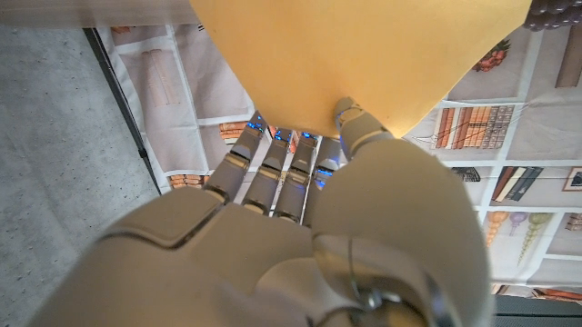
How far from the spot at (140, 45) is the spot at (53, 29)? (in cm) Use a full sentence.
The Euclidean distance from the spot at (53, 29) to the spot at (140, 45) measures 22.8cm.

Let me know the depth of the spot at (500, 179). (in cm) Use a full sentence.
The z-distance from the camera to the spot at (500, 179) is 57.1cm.

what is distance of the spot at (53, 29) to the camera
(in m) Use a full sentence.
From the lens, the spot at (53, 29) is about 0.520m away.

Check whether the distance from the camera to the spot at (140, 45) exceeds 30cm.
yes

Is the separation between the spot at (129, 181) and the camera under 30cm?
no

